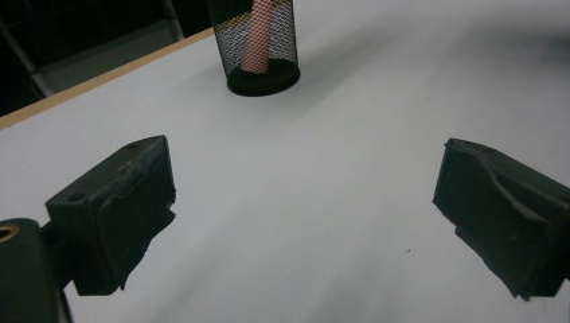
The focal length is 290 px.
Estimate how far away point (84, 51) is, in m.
1.446
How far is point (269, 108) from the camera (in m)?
0.285
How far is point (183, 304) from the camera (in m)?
0.148
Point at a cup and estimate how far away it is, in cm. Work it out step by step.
Pixel: (260, 41)
Edge pixels: (218, 49), (295, 42)
Size in the image = √((295 - 218)² + (49 - 42)²) = 77 px
Real size ≈ 7.7 cm
Distance from the camera = focal length × real size / size in the image = 290 × 7.7 / 77 = 29.0 cm
